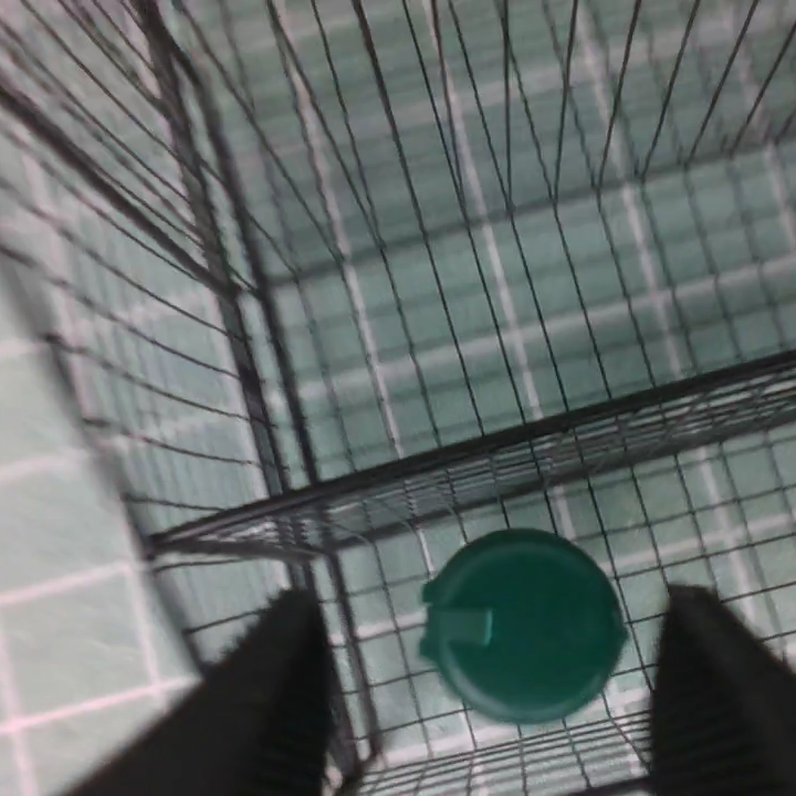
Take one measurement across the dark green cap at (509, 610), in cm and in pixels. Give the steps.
Real size ≈ 3.8 cm
Endpoints: (459, 550), (587, 704)
Apparent size = sqrt((587 - 459)^2 + (704 - 550)^2) = 200 px
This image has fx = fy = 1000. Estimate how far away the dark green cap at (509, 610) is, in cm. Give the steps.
Distance = focal length * real size / apparent size = 1000 * 3.8 / 200 = 19.0 cm
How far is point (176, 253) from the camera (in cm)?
34.2
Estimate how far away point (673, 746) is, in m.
0.11
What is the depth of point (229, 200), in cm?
34.6
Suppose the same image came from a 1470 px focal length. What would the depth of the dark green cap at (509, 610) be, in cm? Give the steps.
Distance = focal length * real size / apparent size = 1470 * 3.8 / 200 = 27.9 cm
